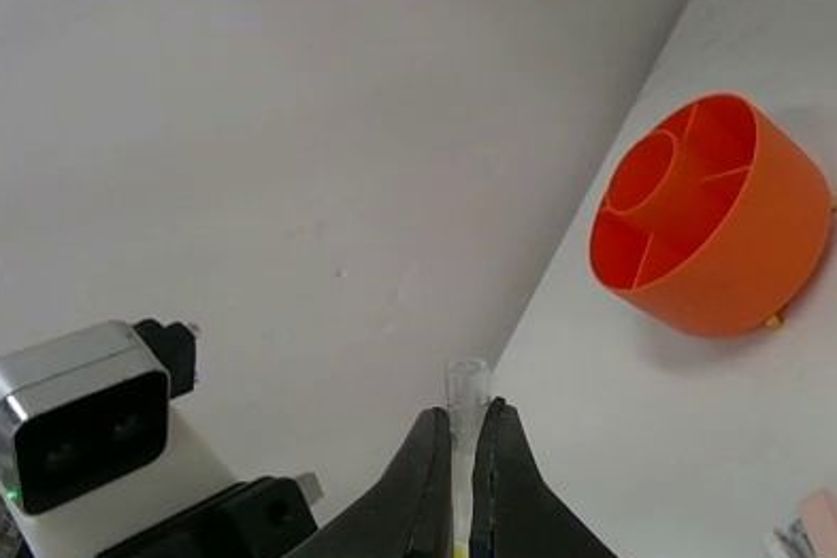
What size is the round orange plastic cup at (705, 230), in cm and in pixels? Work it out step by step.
Real span ≈ 13.7 cm
Opposite edges: (635, 305), (790, 141)
Apparent span = √((790 - 635)² + (305 - 141)²) = 226 px
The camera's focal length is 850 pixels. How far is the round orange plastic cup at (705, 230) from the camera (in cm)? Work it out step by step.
Depth = focal length · real span / apparent span = 850 · 13.7 / 226 = 51.5 cm
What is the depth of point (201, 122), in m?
0.73
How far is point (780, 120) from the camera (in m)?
0.64
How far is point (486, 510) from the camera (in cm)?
9.6
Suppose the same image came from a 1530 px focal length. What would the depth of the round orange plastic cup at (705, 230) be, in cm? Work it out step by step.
Depth = focal length · real span / apparent span = 1530 · 13.7 / 226 = 92.7 cm
